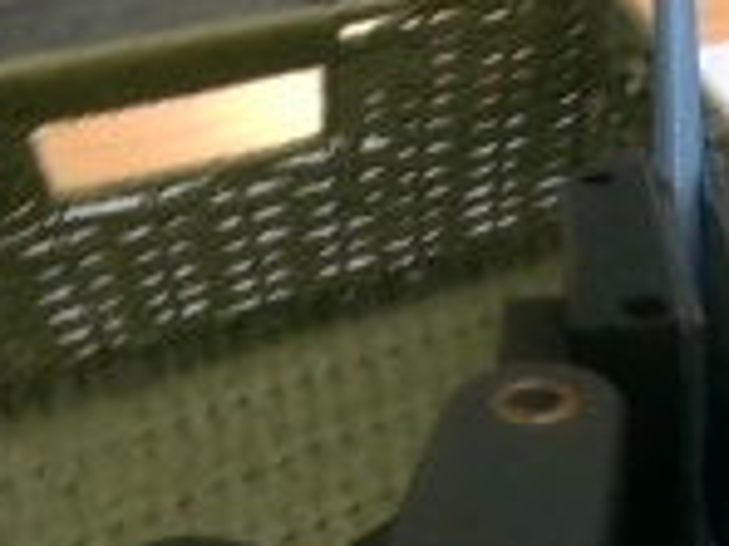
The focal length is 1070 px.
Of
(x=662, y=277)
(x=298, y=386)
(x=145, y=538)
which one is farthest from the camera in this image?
(x=298, y=386)

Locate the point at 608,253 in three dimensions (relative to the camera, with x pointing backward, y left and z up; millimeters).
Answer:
(-97, -23, 2)

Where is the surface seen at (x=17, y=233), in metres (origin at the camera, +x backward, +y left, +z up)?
(-0.339, 0.096, 0.010)

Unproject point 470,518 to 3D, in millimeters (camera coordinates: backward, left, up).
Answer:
(-67, -7, -16)

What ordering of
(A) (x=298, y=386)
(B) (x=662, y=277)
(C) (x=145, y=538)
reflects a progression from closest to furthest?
(B) (x=662, y=277) → (C) (x=145, y=538) → (A) (x=298, y=386)

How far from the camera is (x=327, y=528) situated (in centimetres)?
32.9

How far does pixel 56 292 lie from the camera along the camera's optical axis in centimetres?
35.6

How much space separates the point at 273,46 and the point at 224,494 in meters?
0.135

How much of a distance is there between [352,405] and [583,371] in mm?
276

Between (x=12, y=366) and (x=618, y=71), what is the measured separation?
21.2 cm

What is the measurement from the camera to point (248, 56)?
0.326m

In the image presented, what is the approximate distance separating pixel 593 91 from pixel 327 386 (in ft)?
0.439

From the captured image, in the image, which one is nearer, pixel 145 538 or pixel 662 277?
pixel 662 277

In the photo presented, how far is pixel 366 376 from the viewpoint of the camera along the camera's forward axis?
368mm

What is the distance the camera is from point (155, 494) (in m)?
0.344

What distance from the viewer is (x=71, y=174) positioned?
17.76 inches

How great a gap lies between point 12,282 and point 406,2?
0.471ft

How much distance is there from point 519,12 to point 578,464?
0.288 metres

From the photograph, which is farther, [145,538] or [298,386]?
[298,386]

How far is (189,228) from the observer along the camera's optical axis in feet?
1.173

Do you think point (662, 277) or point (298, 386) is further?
point (298, 386)

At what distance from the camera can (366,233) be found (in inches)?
15.09

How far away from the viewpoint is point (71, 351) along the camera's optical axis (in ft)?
1.221
